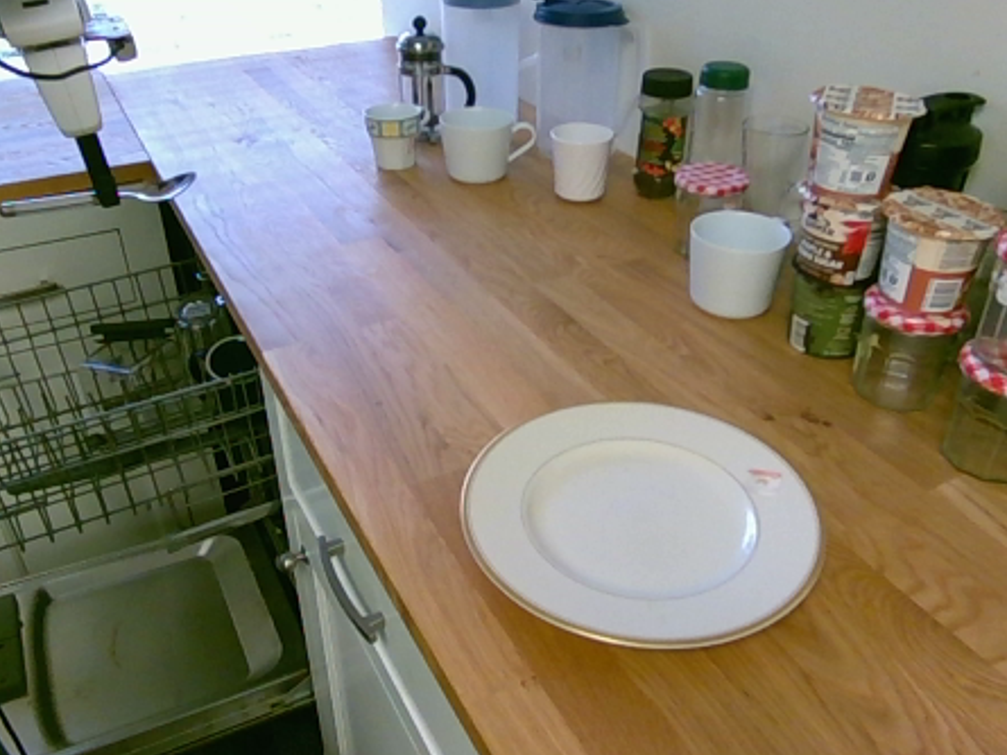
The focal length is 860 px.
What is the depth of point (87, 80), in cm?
76.6
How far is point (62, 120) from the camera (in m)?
0.770
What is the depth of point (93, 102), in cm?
77.5
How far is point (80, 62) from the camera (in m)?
0.760
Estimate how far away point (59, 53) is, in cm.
75.4
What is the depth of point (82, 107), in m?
0.773
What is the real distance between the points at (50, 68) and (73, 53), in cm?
2.4
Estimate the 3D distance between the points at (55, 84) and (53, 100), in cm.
1.4
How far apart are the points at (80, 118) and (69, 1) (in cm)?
10.2
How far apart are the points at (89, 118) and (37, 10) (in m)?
0.096
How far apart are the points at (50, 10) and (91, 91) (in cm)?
7.3
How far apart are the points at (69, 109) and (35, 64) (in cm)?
4.3
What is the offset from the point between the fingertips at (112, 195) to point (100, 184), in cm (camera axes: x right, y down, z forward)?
-0.2, -0.7, -2.2
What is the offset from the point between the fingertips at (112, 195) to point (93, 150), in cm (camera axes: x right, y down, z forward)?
0.3, -3.6, -4.6
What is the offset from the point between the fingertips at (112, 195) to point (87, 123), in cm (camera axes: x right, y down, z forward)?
3.7, -3.9, -13.3
